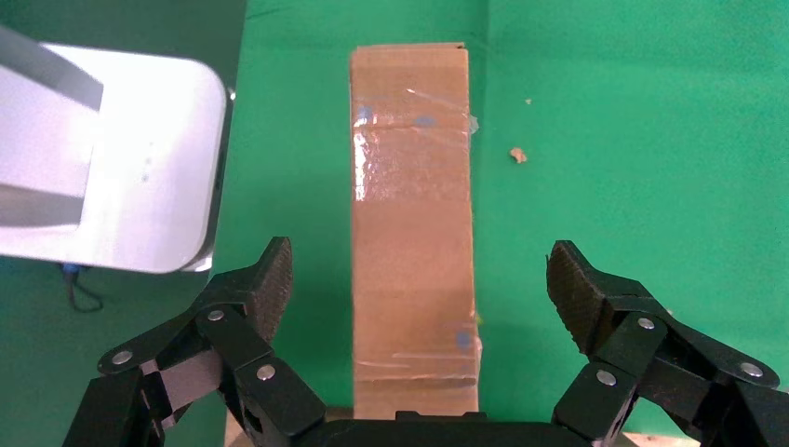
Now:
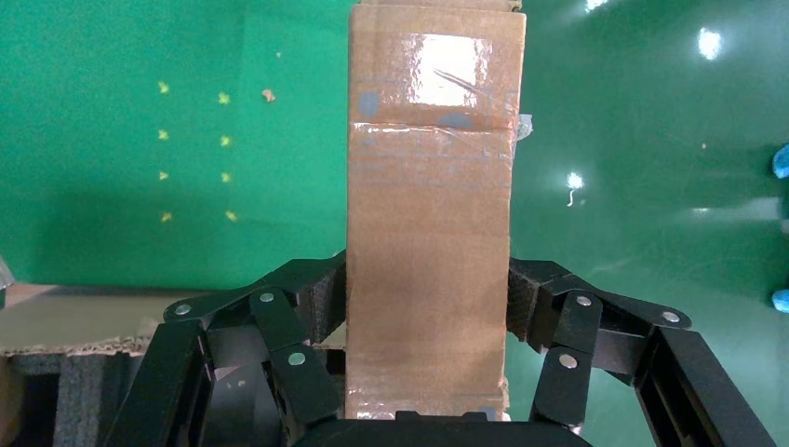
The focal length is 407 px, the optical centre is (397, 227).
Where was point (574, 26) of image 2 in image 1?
out of view
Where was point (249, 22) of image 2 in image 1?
[492, 67]
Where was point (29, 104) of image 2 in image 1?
[266, 194]
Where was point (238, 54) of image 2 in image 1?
[480, 108]
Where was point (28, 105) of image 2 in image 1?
[265, 196]
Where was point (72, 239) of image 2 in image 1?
[300, 344]
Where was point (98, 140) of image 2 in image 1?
[327, 228]
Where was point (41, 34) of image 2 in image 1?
[279, 120]
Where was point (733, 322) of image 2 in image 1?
out of view
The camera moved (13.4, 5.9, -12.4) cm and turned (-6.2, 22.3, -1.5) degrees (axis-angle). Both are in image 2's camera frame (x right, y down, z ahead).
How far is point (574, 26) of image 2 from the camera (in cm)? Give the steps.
Same point in image 1: out of view, so can't triangulate
Estimated depth: about 66.7 cm
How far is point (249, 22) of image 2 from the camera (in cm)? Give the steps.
Same point in image 1: (492, 67)
Lens distortion: small
Without the rotation = (492, 67) rotated by (6.2, -22.3, 1.5) degrees = (337, 17)
Disparity in x = 337 - 249 = 88 px
Pixels from centre = 337 - 397 = -60 px
Depth = (focal length * move right - pixels from centre * move ahead) / disparity = (407 * 13.4 - (-60) * (-12.4)) / 88 = (5453.8 - 744) / 88 = 4709.8 / 88 = 53.5 cm
